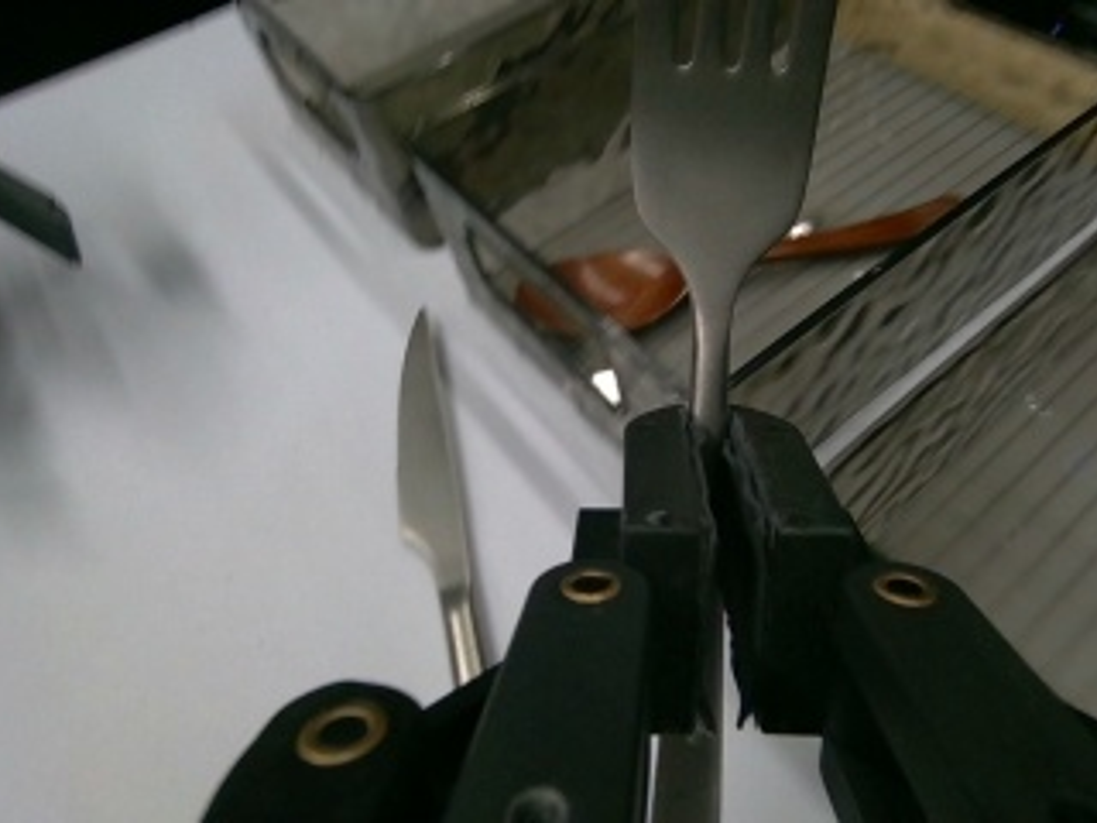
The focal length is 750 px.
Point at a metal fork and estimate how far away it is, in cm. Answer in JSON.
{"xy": [725, 97], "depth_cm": 9.0}
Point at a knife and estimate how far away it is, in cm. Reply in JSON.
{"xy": [430, 488], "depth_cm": 25.2}
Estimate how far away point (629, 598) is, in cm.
6.5
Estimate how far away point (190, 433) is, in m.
0.285
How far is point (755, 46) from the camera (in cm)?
9.1
